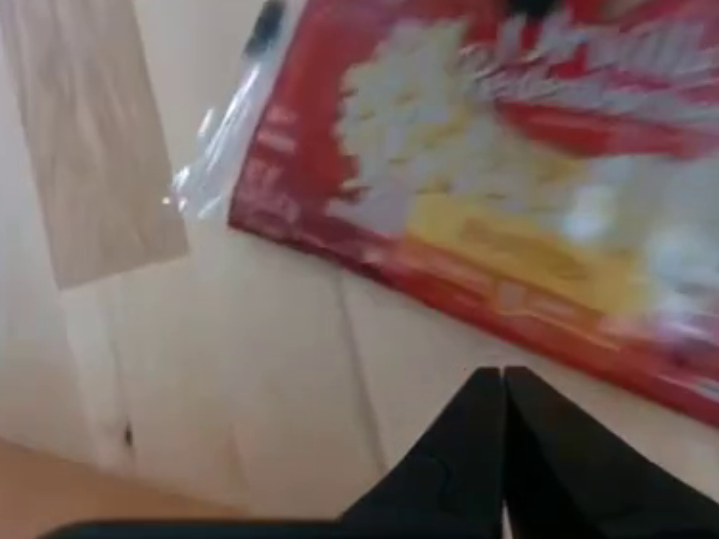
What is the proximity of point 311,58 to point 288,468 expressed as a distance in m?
0.121

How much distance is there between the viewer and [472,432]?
0.251 feet

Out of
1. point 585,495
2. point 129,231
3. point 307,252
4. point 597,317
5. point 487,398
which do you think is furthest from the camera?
point 129,231

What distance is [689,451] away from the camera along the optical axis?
0.506 ft

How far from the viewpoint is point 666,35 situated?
162mm

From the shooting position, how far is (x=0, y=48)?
228 mm

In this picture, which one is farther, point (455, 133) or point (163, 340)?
point (163, 340)

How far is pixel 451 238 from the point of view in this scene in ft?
0.566

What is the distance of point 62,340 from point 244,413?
2.63 inches

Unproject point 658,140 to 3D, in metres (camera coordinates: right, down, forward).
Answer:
(0.080, -0.035, 0.160)

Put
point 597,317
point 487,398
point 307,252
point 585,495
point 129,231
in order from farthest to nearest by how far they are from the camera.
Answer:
point 129,231 > point 307,252 > point 597,317 > point 487,398 > point 585,495

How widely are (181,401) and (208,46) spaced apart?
11.1 centimetres

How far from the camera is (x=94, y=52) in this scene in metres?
0.217

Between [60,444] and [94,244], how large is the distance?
64mm

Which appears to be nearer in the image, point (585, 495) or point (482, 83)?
point (585, 495)

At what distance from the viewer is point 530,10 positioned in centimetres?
17.1

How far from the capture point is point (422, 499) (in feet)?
0.201

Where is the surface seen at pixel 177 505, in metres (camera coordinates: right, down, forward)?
(-0.053, 0.069, 0.188)

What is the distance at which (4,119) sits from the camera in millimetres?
225

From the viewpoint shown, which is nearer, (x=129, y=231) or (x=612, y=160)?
(x=612, y=160)

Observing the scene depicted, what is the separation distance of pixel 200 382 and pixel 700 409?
14.5 cm

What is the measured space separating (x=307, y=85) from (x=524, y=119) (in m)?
0.064

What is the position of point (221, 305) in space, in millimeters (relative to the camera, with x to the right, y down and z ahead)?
(-41, 11, 197)
